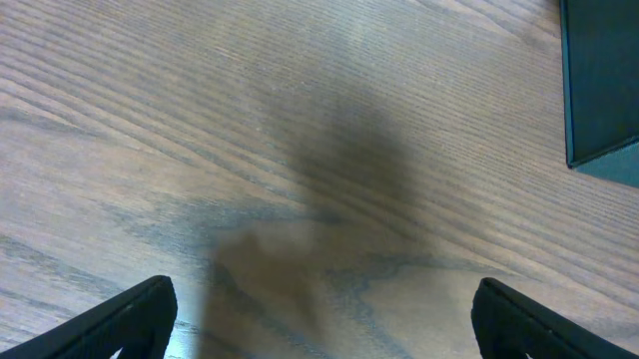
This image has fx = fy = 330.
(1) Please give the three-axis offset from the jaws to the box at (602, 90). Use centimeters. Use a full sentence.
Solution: Using the gripper's own axes, the move from the fingertips to the box at (602, 90) is 18.5 centimeters to the right, 3.3 centimeters up and 14.6 centimeters forward.
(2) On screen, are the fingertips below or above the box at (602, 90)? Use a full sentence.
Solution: In the picture, the fingertips are below the box at (602, 90).
